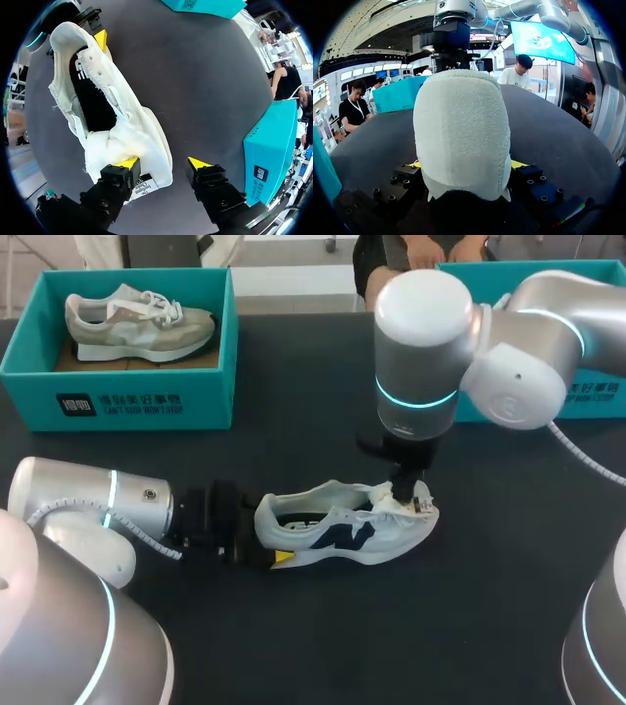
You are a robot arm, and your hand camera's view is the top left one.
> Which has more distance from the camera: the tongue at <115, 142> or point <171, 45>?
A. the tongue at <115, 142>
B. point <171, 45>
B. point <171, 45>
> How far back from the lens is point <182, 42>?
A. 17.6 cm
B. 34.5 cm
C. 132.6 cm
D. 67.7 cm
A. 17.6 cm
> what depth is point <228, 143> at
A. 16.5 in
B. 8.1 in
B. 8.1 in
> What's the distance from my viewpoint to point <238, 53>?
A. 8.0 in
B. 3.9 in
A. 8.0 in
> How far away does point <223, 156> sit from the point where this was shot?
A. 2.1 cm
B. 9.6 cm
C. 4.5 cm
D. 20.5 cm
D. 20.5 cm
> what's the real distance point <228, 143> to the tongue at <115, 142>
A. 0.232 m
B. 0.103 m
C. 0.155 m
A. 0.232 m
